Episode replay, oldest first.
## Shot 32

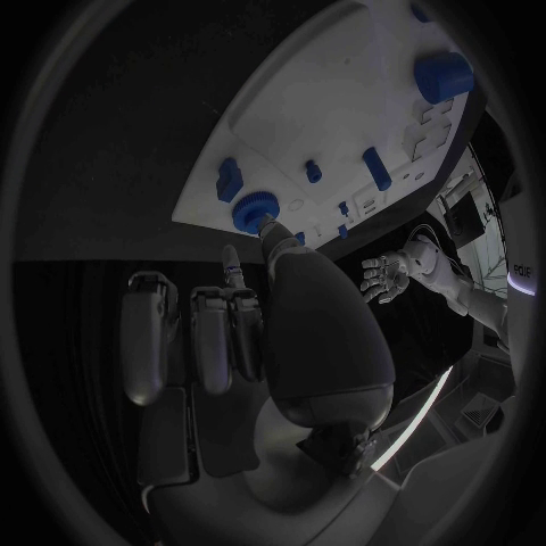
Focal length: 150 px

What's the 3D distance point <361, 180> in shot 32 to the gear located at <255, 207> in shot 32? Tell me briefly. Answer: Best guess: 6.4 inches.
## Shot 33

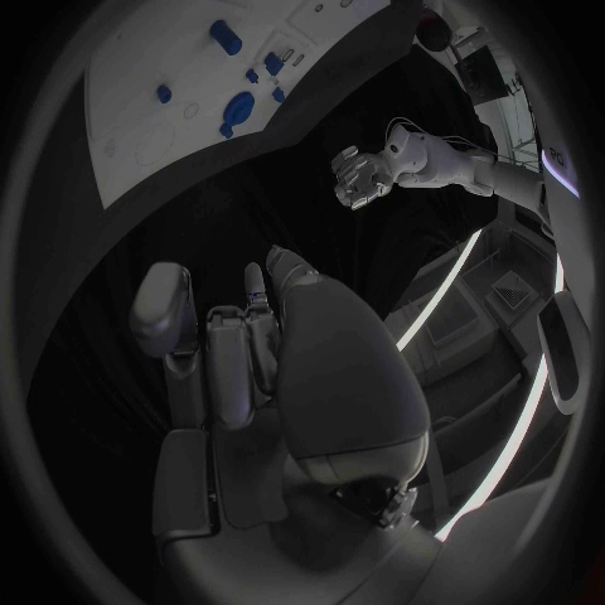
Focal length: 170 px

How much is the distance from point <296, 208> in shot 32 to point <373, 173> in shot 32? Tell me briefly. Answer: 4.6 inches or so.
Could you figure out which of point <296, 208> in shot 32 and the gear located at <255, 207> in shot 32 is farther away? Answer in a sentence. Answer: It's point <296, 208> in shot 32.
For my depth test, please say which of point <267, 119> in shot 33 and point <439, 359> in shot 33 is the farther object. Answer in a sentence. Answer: Point <439, 359> in shot 33 is farther.
